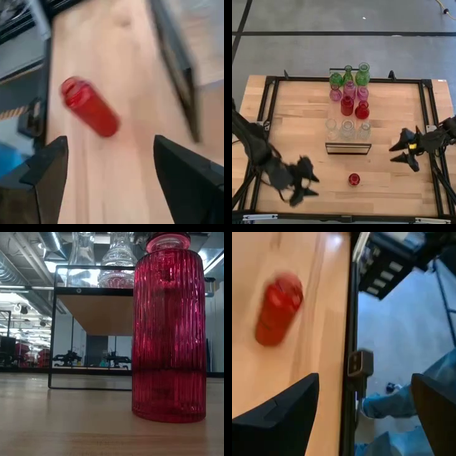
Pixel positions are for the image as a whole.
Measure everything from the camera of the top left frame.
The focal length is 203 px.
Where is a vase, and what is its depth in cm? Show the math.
Pixel: (90, 115)
Opposite edges: (79, 117), (100, 96)
Apparent size = √((100 − 79)² + (117 − 96)²) = 30 px
Physical size ≈ 4.7 cm
Depth = focal length × physical size / apparent size = 203 × 4.7 / 30 = 31.8 cm
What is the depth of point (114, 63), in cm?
45.4
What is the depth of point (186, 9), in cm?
42.7
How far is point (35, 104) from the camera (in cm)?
46.6
